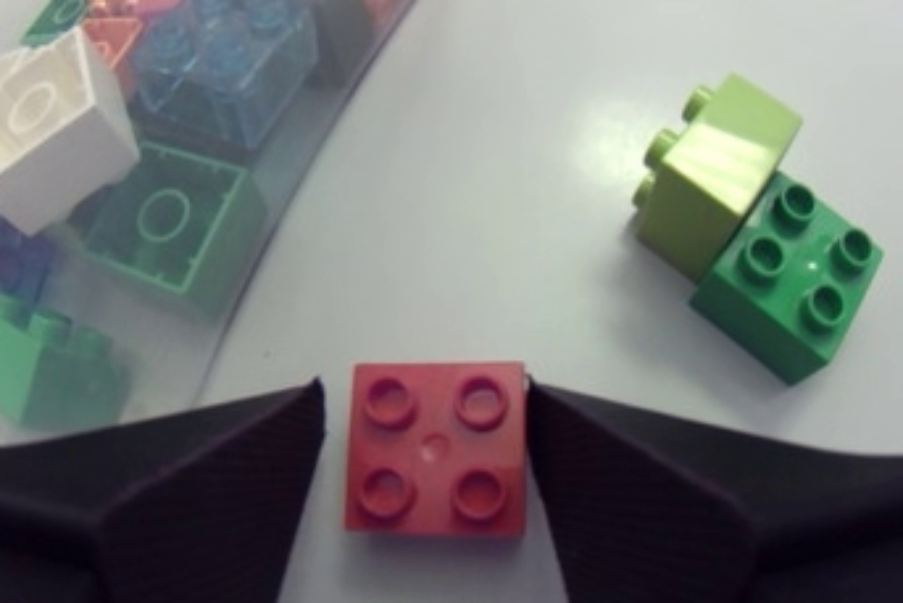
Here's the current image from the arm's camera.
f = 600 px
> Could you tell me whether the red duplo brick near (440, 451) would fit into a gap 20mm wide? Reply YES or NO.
NO
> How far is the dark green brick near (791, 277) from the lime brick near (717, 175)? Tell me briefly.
It's about 26mm.
